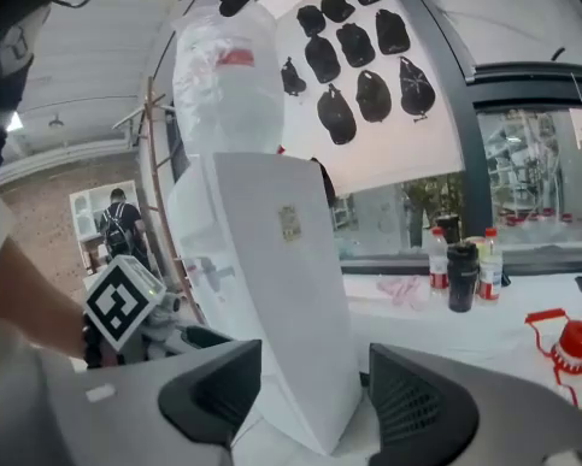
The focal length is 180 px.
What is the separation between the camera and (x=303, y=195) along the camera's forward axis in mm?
380

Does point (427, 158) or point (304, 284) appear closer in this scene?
point (304, 284)

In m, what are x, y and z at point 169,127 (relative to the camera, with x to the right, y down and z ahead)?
(-1.630, -1.431, 2.105)

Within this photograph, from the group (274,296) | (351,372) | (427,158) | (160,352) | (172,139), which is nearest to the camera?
(160,352)

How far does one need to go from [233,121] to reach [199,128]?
7.8 cm

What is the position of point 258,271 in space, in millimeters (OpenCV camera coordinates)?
(-51, 59, 278)

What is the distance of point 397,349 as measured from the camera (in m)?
0.063

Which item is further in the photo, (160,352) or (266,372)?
(266,372)

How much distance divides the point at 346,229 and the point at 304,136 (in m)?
0.533

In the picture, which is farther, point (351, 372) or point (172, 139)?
point (172, 139)

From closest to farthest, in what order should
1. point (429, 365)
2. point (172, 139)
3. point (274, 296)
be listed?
point (429, 365), point (274, 296), point (172, 139)

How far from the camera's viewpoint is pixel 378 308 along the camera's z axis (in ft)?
1.678

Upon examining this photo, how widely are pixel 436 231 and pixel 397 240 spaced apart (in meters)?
0.312

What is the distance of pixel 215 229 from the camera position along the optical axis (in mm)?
278

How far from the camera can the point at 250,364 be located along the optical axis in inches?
3.00

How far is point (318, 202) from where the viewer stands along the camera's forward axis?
16.62 inches

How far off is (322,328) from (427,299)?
376mm

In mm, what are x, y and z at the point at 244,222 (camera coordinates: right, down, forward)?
(-70, -17, 272)

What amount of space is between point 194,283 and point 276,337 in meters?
0.230

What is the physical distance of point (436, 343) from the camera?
1.180 ft

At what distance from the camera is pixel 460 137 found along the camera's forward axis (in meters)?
0.417

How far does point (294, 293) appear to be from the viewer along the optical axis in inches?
12.90

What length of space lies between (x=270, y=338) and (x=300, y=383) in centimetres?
14.4
